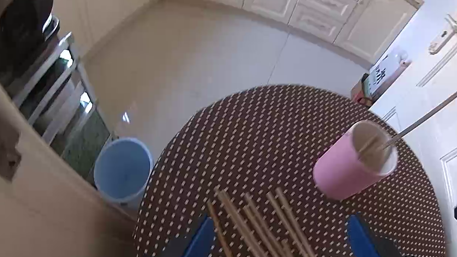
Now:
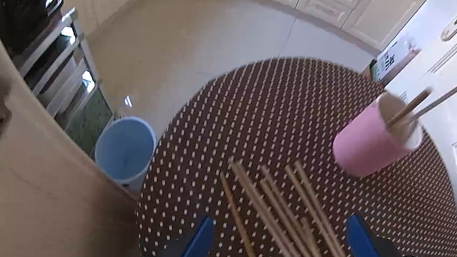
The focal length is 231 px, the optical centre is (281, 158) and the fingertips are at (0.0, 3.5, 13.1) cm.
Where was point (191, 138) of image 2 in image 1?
[181, 168]
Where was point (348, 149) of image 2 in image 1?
[328, 173]
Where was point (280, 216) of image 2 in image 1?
[262, 239]
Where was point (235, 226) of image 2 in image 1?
[221, 247]
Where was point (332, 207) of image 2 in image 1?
[311, 229]
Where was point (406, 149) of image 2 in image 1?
[380, 175]
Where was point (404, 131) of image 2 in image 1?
[381, 156]
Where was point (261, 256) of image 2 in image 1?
out of view
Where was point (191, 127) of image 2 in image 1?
[180, 157]
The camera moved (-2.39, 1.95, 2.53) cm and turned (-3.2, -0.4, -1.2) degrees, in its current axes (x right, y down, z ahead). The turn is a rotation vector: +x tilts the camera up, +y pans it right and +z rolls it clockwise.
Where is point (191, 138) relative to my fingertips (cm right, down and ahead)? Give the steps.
Match in image 1: (181, 168)
Lens distortion: too large to triangulate
Depth by eye ≈ 27.8 cm
Right of the camera ≈ -11.3 cm
Down from the camera ≈ -2.5 cm
From the fingertips = (right, down, depth) - fingertips = (-11.3, -2.5, 27.8) - (0.0, 3.5, 13.1) = (-11.3, -6.0, 14.7) cm
Would the fingertips close on that exact spot? no
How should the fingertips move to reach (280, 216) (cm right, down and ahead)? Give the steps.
Match in image 1: (262, 239)
Lens distortion: small
With the camera's turn undone = (262, 239) rotated by (3.2, 0.4, 1.2) degrees = (262, 224)
Shift in x = 262 - 280 = -18 px
Pixels from centre = 262 - 281 = -19 px
Depth = (focal length × move right - pixels from centre × move ahead) / shift = (231 × (-2.39) - (-19) × 2.53) / (-18) = (-552.09 - (-48.07)) / (-18) = -504.02 / (-18) = 28.0 cm
Right of the camera ≈ -0.1 cm
Down from the camera ≈ 7.2 cm
From the fingertips = (right, down, depth) - fingertips = (-0.1, 7.2, 28.0) - (0.0, 3.5, 13.1) = (-0.1, 3.7, 14.9) cm
Would the fingertips close on that exact spot? no
